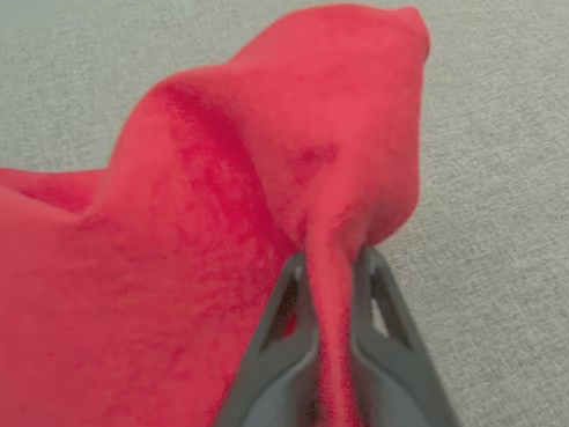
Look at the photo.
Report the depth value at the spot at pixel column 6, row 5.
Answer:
24.3in
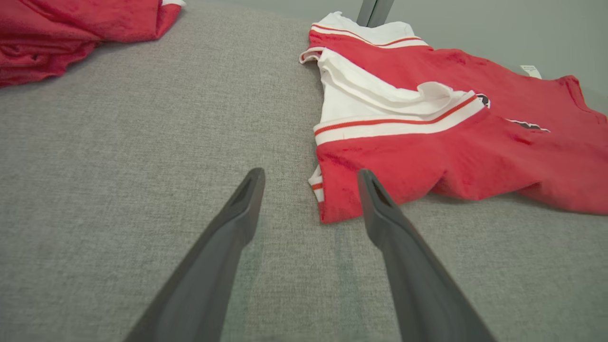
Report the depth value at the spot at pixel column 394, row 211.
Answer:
3.1in
